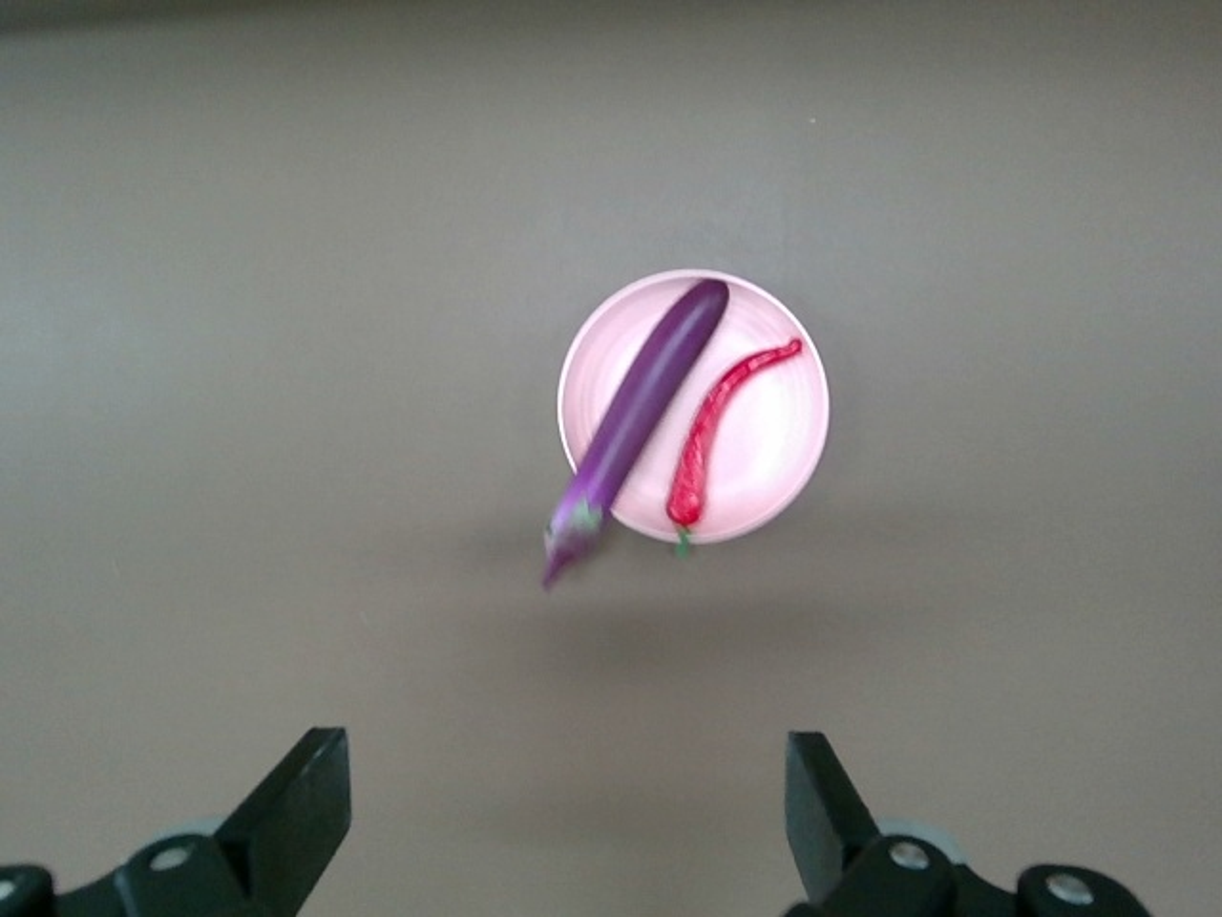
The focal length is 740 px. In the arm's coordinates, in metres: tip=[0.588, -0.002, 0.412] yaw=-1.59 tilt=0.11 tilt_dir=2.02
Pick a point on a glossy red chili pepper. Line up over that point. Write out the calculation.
Glossy red chili pepper: at (684, 507)
Going straight down, the gripper lands at: (656, 476)
Offset right in the image ≈ 0.020 m
Offset up in the image ≈ -0.021 m
Image right, in the arm's axes = (cos(yaw), sin(yaw)) = (cos(-1.59), sin(-1.59)) = (-0.019, -1.000)
Image up, in the arm's axes = (-sin(yaw), cos(yaw)) = (1.000, -0.019)
Move = offset right × image right + offset up × image up = 0.020 × (-0.019, -1.000) + (-0.021) × (1.000, -0.019) = (-0.021, -0.020) m
New position = tip + move = (0.588, -0.002) + (-0.021, -0.020) = (0.567, -0.022) m
Length of the move = √((-0.021)² + (-0.020)²) = 0.029 m
Lined up before moving (within 0.02 m)? 0.029 ≥ 0.02, so no
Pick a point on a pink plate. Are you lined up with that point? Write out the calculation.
Pink plate: at (766, 453)
Going straight down, the gripper lands at: (656, 476)
Offset right in the image ≈ 0.082 m
Offset up in the image ≈ 0.016 m
Image right, in the arm's axes = (cos(yaw), sin(yaw)) = (cos(-1.59), sin(-1.59)) = (-0.019, -1.000)
Image up, in the arm's axes = (-sin(yaw), cos(yaw)) = (1.000, -0.019)
Move = offset right × image right + offset up × image up = 0.082 × (-0.019, -1.000) + 0.016 × (1.000, -0.019) = (0.014, -0.082) m
New position = tip + move = (0.588, -0.002) + (0.014, -0.082) = (0.602, -0.084) m
Length of the move = √(0.014² + (-0.082)²) = 0.083 m
Lined up (within 0.02 m)? 0.083 ≥ 0.02, so no
